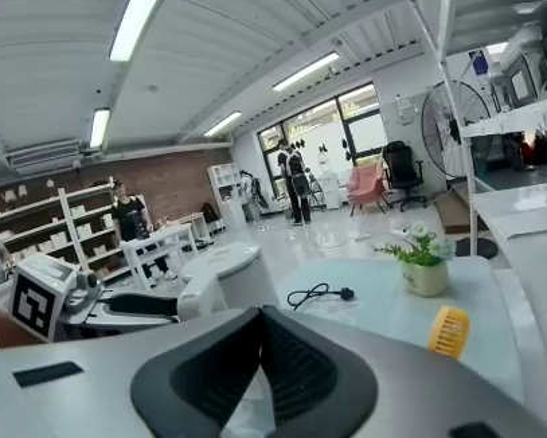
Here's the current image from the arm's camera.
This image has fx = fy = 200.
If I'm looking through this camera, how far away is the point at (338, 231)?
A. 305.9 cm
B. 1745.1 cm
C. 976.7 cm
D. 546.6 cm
A.
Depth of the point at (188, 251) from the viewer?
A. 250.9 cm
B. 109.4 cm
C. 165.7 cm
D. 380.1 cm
D.
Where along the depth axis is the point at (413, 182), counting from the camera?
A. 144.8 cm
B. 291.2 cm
B.
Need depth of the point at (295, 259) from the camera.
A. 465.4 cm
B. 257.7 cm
B.
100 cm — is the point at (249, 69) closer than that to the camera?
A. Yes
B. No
B.
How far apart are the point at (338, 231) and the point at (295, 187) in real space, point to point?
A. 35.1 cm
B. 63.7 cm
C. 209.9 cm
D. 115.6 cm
D.
